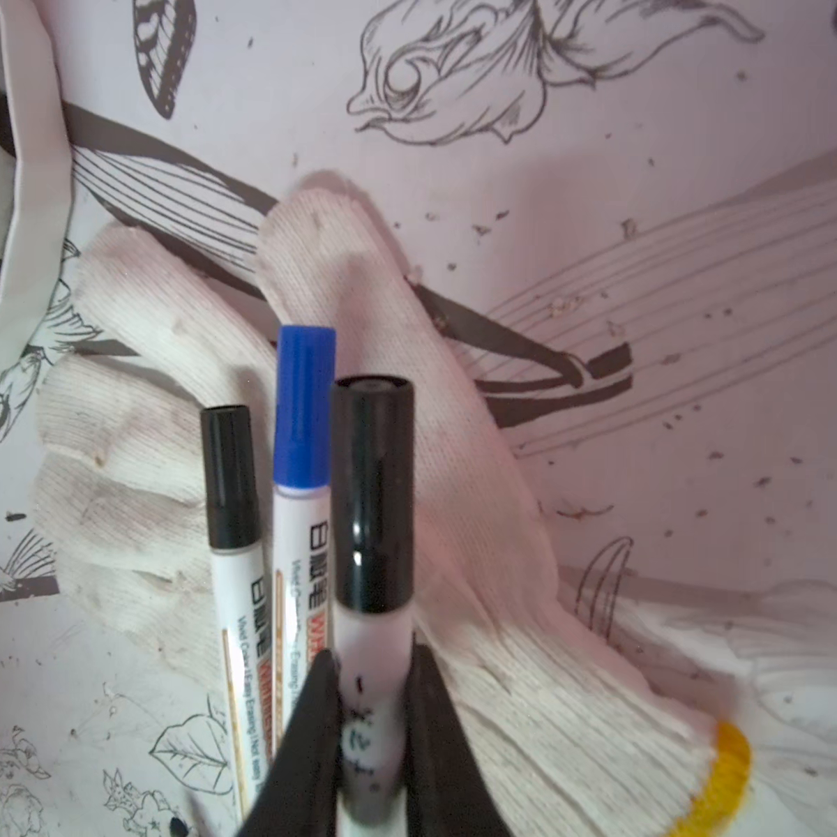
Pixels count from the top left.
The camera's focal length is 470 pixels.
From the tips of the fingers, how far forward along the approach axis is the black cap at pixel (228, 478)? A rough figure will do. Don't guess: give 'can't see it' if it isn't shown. I'd say 0.04 metres.
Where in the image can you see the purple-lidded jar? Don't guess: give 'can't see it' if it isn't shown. can't see it
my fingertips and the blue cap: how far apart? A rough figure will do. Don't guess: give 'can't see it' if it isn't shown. Around 0.05 metres to the blue cap.
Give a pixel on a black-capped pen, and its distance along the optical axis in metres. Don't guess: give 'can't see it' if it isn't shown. (373, 500), 0.07 metres
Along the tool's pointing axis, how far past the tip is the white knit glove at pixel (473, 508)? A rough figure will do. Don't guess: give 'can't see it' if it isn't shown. 0.03 metres from the fingertips.
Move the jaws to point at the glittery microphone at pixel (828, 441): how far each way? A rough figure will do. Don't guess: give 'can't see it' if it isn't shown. can't see it
